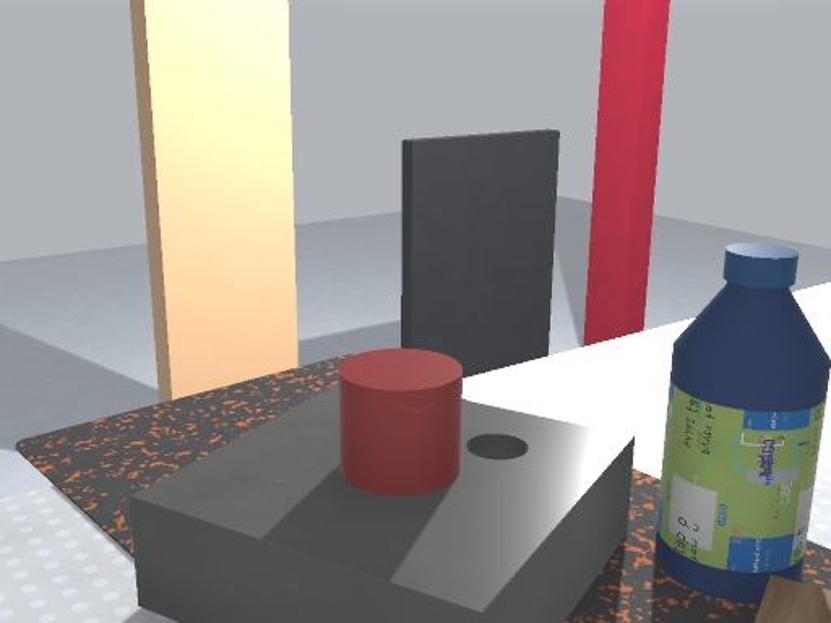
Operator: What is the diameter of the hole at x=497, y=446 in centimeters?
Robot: 3.0
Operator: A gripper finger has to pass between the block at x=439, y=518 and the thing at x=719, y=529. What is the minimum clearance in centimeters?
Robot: 1.6
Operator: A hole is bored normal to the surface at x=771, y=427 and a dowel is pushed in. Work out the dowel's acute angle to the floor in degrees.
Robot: 0
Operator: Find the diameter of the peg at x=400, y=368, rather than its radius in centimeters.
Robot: 5.4
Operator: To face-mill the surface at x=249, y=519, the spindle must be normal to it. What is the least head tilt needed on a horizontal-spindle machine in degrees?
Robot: 90
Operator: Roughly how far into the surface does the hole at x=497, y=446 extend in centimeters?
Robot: 0.8
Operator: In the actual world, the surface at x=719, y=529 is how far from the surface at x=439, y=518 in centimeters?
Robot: 12.8
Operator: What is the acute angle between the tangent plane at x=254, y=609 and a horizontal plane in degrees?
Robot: 90
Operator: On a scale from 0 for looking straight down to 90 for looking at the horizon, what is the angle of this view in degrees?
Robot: 74
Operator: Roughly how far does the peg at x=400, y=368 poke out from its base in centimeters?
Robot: 4.8
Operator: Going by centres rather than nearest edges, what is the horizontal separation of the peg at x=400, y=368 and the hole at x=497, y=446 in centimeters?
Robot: 5.2
